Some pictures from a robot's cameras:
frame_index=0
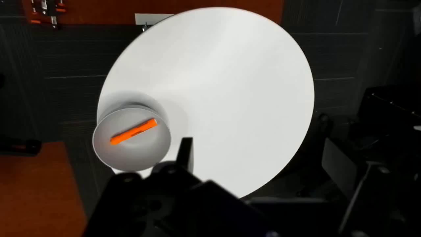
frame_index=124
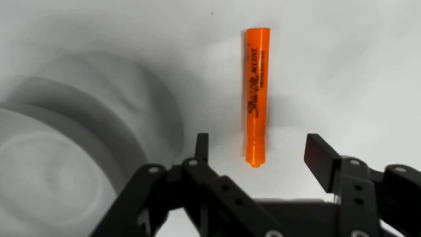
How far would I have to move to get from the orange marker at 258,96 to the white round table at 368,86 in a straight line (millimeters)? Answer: 107
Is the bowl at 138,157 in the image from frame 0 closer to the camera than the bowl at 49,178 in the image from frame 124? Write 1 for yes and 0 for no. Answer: 0
